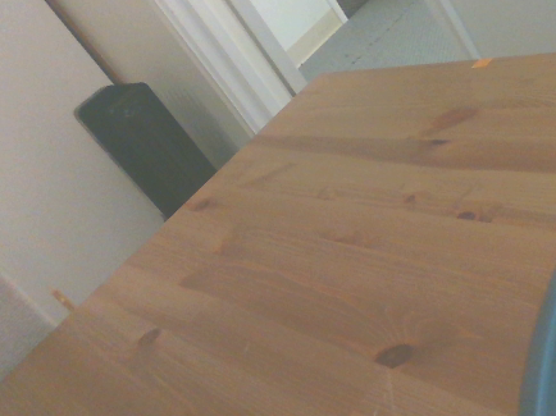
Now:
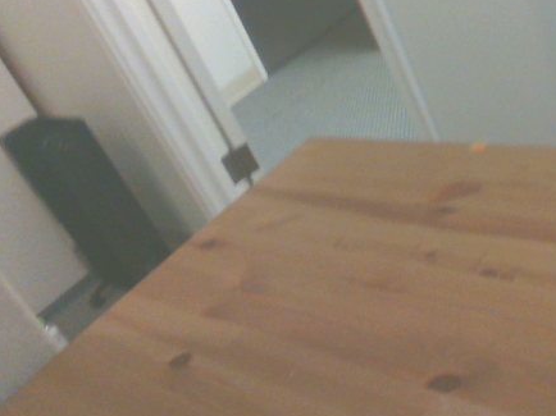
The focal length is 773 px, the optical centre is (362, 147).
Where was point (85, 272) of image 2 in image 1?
hidden
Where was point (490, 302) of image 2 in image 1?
[463, 252]
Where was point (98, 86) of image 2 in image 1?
[155, 48]
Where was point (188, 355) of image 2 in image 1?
[157, 331]
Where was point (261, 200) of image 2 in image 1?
[260, 151]
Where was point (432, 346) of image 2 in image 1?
[392, 310]
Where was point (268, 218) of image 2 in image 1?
[260, 170]
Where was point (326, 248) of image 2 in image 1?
[308, 200]
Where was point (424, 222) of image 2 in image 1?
[411, 160]
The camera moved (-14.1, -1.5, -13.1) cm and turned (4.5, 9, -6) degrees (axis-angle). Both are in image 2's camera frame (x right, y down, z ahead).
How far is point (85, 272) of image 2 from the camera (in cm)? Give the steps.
Match in image 1: hidden, so can't triangulate
Depth ~ 261.5 cm
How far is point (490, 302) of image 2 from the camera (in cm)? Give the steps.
Match in image 1: (463, 252)
Lens distortion: small
With the camera's turn undone = (463, 252) rotated by (-4.5, -9, 6) degrees = (327, 317)
Shift in x = 327 - 490 = -163 px
Pixels from centre = 327 - 362 = -35 px
Depth = (focal length * move right - pixels from centre * move ahead) / shift = (773 * (-14.1) - (-35) * (-13.1)) / (-163) = (-10899.3 - 458.5) / (-163) = -11357.8 / (-163) = 69.7 cm
